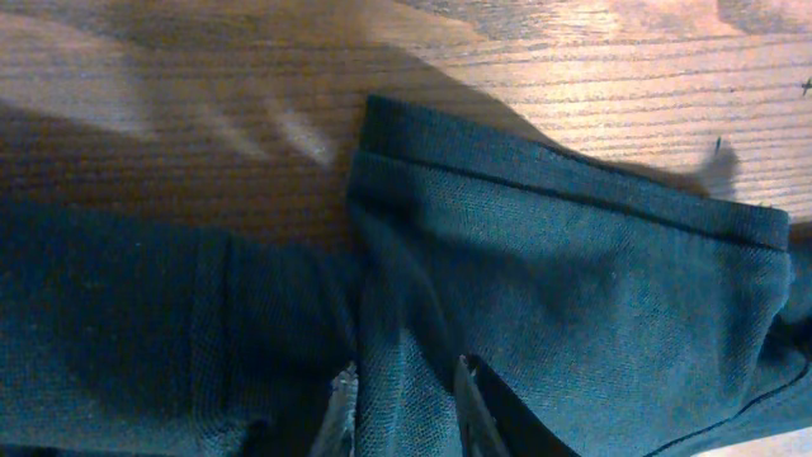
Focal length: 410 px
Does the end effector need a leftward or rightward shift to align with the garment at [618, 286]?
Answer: right
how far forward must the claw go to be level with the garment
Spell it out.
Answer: thirty-five millimetres
